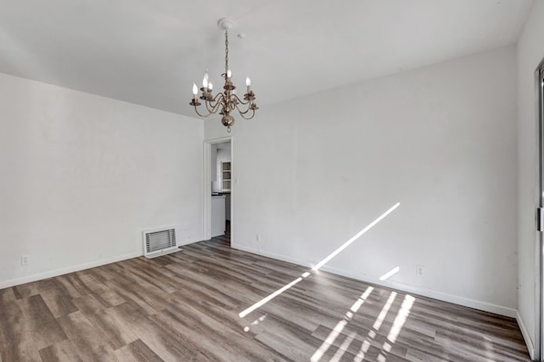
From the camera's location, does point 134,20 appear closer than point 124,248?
Yes

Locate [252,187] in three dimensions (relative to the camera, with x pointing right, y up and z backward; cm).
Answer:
(-37, -13, -445)

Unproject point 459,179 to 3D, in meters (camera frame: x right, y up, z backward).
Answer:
(2.02, 0.02, -2.58)

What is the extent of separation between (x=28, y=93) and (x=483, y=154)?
18.2 feet

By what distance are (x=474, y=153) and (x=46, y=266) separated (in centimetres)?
555

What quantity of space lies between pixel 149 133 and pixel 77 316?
10.00ft

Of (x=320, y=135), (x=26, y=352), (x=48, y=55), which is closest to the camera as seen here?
(x=26, y=352)

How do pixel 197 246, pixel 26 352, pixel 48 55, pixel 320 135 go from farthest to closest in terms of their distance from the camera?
pixel 197 246
pixel 320 135
pixel 48 55
pixel 26 352

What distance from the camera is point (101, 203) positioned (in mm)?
3784

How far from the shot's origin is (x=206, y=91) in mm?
1874

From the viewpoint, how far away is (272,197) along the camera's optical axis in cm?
418

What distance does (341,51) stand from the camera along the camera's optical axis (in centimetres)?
245

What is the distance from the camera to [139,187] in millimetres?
4232

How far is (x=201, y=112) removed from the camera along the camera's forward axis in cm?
474

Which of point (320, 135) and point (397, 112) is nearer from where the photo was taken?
point (397, 112)

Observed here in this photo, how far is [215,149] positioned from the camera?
25.3 ft

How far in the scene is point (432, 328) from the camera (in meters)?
2.21

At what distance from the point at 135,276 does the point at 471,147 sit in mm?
4454

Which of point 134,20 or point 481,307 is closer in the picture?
point 134,20

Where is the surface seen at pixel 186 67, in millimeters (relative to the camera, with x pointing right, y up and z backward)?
(-1018, 1347, -2745)

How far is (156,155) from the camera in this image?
448cm

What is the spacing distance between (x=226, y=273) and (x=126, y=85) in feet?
10.00

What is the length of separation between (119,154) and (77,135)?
62 centimetres
